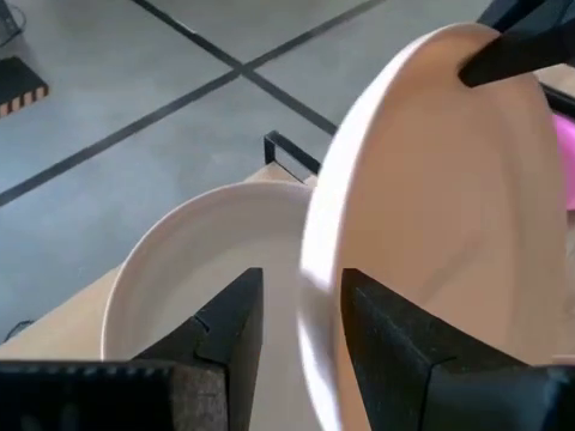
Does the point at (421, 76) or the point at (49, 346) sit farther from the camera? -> The point at (49, 346).
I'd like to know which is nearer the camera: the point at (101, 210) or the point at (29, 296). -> The point at (29, 296).
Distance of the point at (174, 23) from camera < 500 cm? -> Yep.
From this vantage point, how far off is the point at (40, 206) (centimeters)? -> Roughly 154 cm.
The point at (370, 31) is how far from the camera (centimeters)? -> Roughly 240 cm.
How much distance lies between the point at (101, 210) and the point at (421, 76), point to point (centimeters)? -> Roughly 161 cm.
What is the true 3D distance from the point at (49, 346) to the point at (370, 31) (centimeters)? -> Roughly 256 cm.
